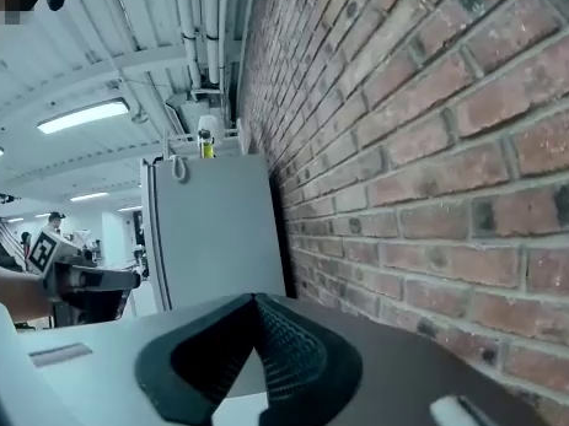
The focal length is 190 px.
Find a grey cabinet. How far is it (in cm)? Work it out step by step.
Location: (215, 225)
Endpoints: (143, 237), (274, 220)
Size in pixels = √((274 − 143)² + (237 − 220)²) = 132 px
True size ≈ 55.4 cm
Distance from the camera = focal length × true size / size in pixels = 190 × 55.4 / 132 = 79.7 cm
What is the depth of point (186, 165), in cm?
75.0
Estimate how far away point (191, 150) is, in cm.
139.2
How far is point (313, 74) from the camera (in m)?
0.43
